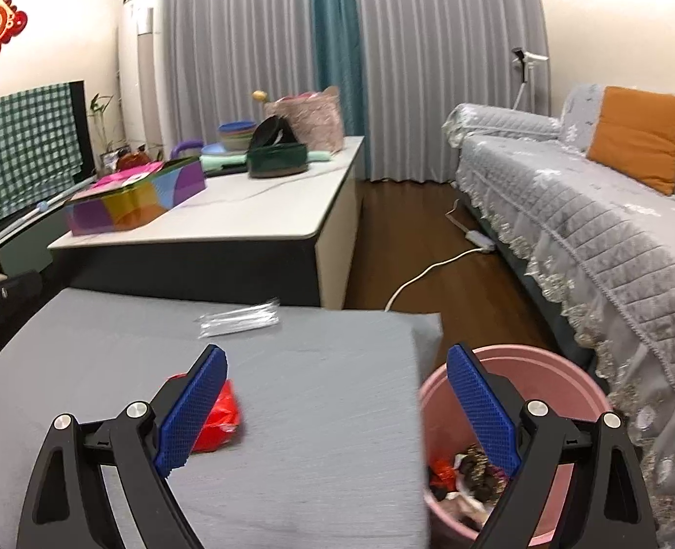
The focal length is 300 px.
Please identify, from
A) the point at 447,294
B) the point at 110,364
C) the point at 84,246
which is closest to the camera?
the point at 110,364

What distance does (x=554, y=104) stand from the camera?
58.21 inches

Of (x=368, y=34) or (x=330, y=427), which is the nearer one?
(x=330, y=427)

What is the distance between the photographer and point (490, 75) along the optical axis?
5.188 feet

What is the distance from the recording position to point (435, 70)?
1.643 metres

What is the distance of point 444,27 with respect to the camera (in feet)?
4.761

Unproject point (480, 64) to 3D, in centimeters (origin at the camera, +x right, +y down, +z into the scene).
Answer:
(101.8, -147.2, 155.3)

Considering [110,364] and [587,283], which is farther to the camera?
[587,283]

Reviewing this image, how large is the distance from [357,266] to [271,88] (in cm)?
159.8

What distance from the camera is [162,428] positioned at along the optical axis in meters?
0.063

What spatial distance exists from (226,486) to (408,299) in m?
0.780

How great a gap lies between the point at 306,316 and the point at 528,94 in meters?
2.172

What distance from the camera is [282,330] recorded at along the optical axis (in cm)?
33.9

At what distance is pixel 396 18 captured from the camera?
147.8 cm

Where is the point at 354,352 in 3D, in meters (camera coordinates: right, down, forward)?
(0.018, 0.081, 0.305)

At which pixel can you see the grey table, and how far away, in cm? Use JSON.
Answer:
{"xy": [325, 417], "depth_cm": 23.8}

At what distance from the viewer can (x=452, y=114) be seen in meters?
1.459

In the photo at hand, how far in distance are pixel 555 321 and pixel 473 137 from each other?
1.054 m
